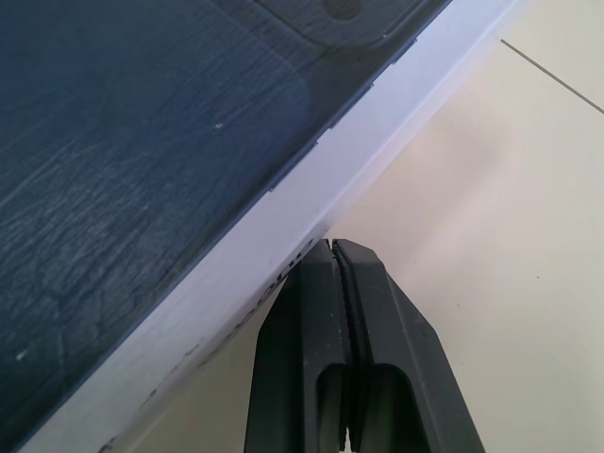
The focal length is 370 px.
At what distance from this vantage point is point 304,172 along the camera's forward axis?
0.222ft

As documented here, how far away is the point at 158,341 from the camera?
6.0cm

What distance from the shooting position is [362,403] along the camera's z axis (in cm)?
6.2

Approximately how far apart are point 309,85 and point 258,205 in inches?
1.16

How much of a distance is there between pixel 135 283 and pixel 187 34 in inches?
2.12

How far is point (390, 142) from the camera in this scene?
70mm

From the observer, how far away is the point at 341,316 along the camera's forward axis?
0.07 metres

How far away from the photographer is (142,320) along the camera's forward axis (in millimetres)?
62

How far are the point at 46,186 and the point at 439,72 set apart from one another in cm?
7.8

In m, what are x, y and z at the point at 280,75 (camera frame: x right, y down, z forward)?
(-0.003, -0.032, 0.077)

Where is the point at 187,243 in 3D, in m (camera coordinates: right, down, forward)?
(-0.020, 0.003, 0.067)

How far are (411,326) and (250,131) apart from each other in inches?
1.87

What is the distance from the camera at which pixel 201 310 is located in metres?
0.06

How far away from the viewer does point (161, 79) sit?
7.6 centimetres

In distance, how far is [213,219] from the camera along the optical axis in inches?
2.69

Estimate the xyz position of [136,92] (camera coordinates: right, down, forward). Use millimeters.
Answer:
(-32, -27, 75)

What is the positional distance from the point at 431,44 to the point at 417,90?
10 millimetres

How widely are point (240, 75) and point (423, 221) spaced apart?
81 millimetres
